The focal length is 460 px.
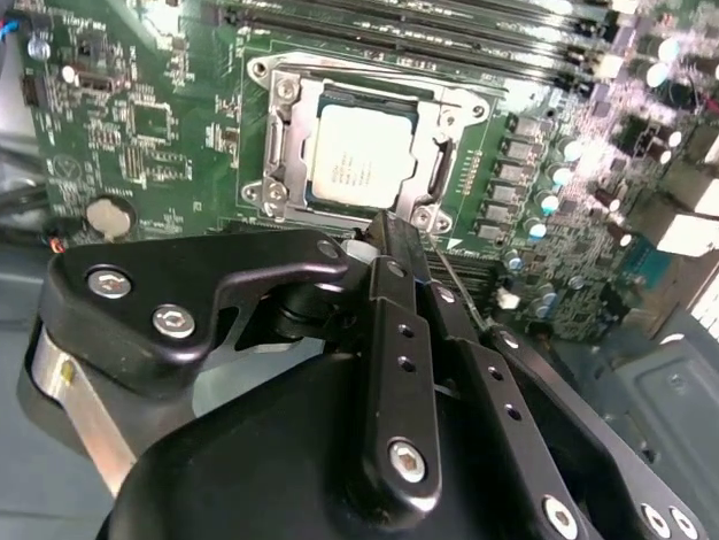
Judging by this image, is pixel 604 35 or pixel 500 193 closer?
pixel 604 35

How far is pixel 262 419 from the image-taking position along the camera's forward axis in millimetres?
67

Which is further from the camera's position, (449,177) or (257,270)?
(449,177)

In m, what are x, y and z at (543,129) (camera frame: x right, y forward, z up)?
(0.081, 0.200, 0.062)

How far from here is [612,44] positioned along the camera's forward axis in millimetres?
166

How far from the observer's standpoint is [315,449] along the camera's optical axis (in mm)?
66

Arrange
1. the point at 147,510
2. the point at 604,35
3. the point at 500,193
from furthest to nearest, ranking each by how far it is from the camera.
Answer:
the point at 500,193
the point at 604,35
the point at 147,510

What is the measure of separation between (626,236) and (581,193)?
0.030 m

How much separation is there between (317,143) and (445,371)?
0.420 ft

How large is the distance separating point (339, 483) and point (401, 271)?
0.067 m

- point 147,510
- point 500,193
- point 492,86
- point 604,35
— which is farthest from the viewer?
point 500,193

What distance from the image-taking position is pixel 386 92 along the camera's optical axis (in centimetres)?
18.7

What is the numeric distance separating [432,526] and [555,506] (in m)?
0.019

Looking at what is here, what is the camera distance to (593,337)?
268mm

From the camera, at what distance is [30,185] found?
227 millimetres

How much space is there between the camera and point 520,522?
0.064m

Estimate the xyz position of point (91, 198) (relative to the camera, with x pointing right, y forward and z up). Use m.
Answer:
(-0.129, 0.216, 0.035)

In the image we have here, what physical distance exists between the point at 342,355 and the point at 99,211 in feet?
0.591

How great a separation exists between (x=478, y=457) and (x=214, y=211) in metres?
0.180

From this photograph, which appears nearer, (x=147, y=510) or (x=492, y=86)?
(x=147, y=510)

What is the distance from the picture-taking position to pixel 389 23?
6.89 inches

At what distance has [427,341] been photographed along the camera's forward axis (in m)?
0.093

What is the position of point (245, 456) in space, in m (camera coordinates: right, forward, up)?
(-0.015, 0.060, -0.025)
